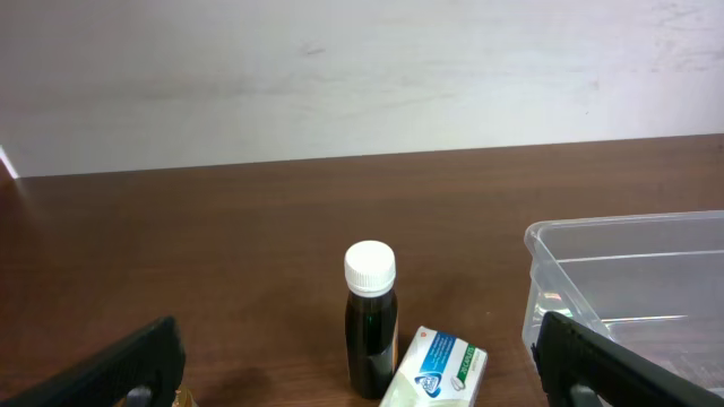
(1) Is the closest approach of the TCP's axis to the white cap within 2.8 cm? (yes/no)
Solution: no
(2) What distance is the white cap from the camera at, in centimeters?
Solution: 20.7
